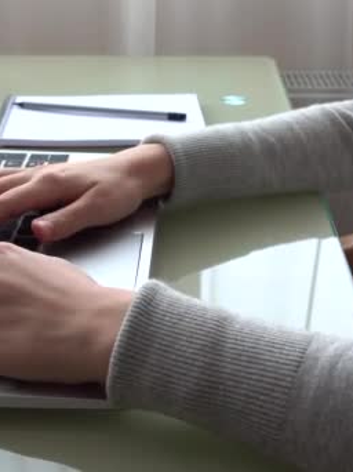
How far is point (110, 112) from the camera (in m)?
0.968
